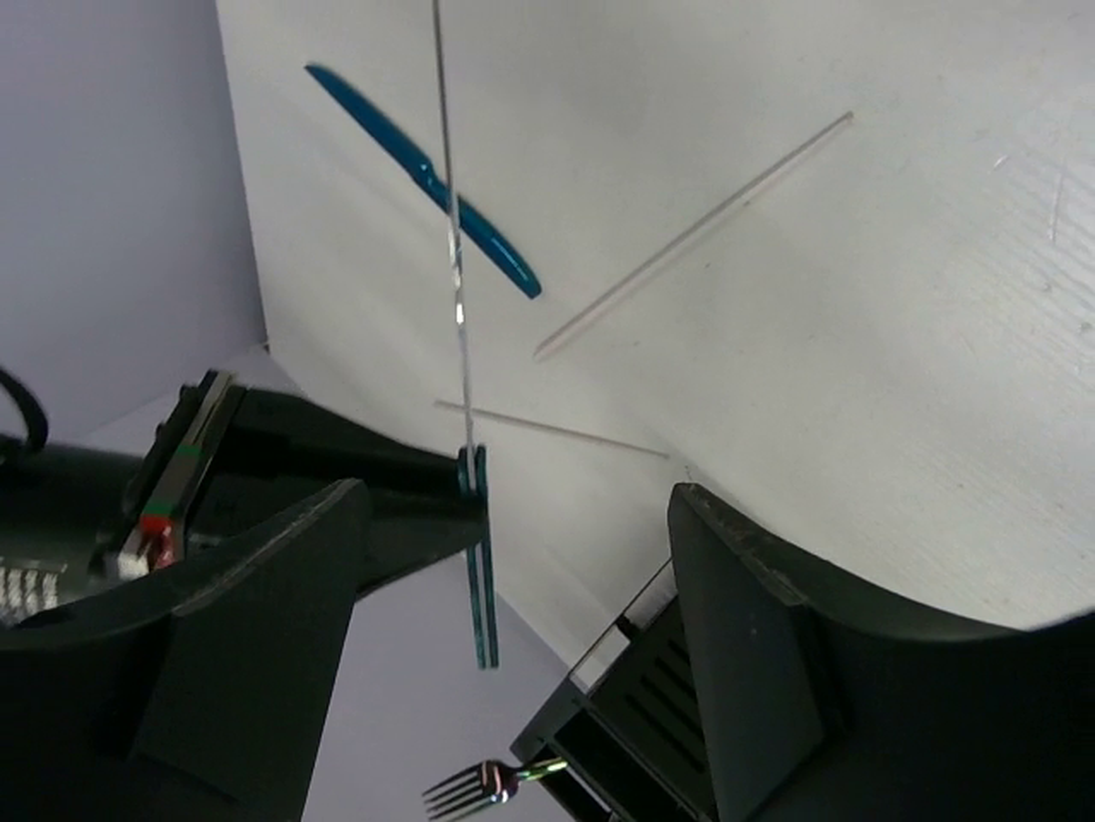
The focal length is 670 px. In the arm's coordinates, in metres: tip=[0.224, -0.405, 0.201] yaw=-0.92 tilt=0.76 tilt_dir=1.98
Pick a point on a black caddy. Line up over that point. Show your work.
Black caddy: at (657, 718)
Spot straight below the gripper: (857, 234)
Offset right in the picture ≈ 0.011 m, ignoring height (the point only appears left of the landing spot because of the viewpoint)
Offset up in the picture ≈ -0.217 m
Picture right, in the arm's axes = (cos(yaw), sin(yaw)) = (cos(-0.92), sin(-0.92)) = (0.606, -0.796)
Picture up, in the arm's axes = (-sin(yaw), cos(yaw)) = (0.796, 0.606)
Move = offset right × picture right + offset up × picture up = 0.011 × (0.606, -0.796) + (-0.217) × (0.796, 0.606) = (-0.166, -0.140) m
Goal = tip + move = (0.224, -0.405) + (-0.166, -0.140) = (0.058, -0.545) m
Length of the move = √((-0.166)² + (-0.140)²) = 0.217 m
Lined up to begin with (within 0.02 m)? 0.217 ≥ 0.02, so no
